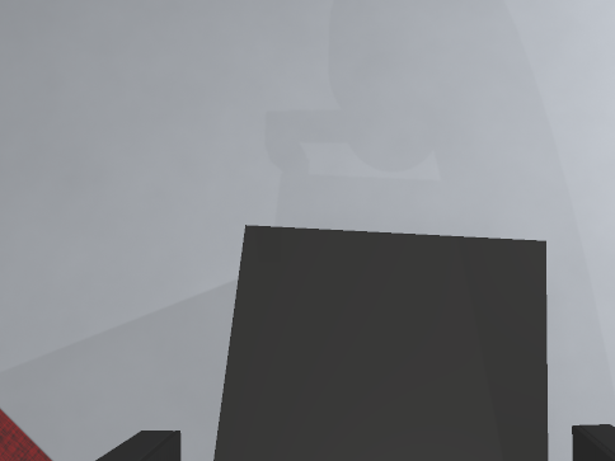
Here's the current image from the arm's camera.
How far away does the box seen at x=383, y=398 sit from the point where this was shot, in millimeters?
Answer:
Roughly 209 millimeters.
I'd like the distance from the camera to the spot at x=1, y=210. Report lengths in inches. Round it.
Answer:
Roughly 15 inches.
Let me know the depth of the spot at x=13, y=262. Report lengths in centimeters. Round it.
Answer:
Roughly 37 centimeters.
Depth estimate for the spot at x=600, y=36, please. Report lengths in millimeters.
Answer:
Roughly 324 millimeters.
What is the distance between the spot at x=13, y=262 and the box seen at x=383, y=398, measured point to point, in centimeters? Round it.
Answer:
Roughly 30 centimeters.
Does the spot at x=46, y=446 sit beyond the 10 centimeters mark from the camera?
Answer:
Yes.
